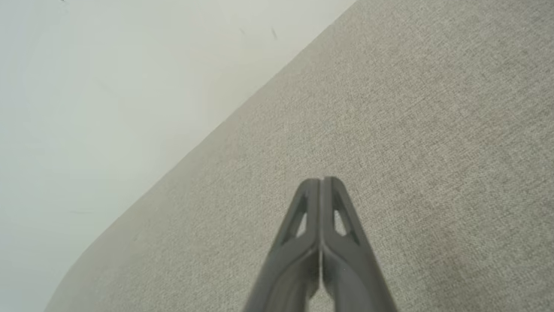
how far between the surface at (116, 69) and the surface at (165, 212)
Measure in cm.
Around 35.1 cm, point to point.

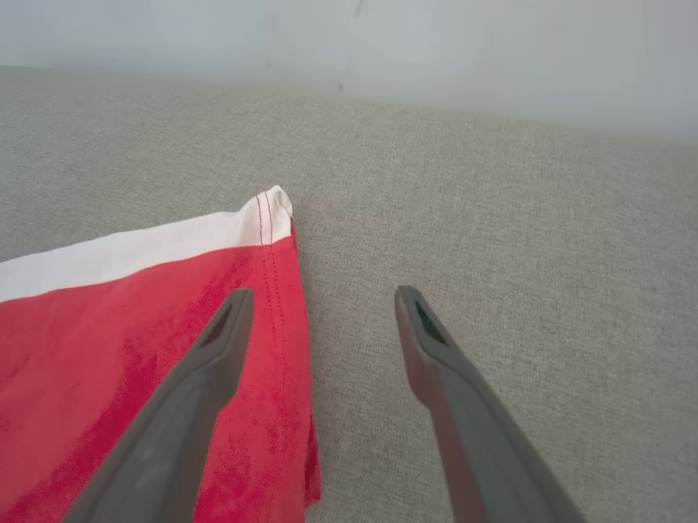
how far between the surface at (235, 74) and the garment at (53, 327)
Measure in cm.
Around 40.6 cm, point to point.

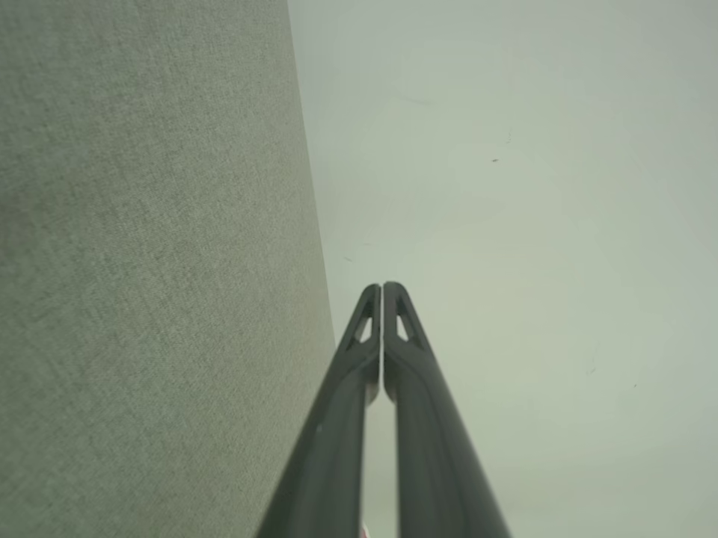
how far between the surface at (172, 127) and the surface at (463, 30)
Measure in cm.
Around 42.6 cm, point to point.

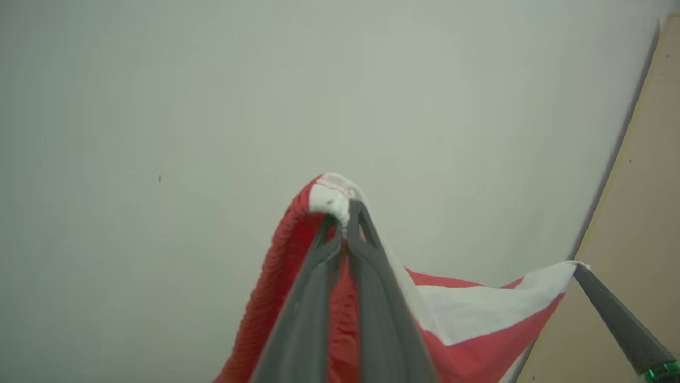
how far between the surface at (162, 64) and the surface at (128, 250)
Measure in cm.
Around 26.1 cm, point to point.

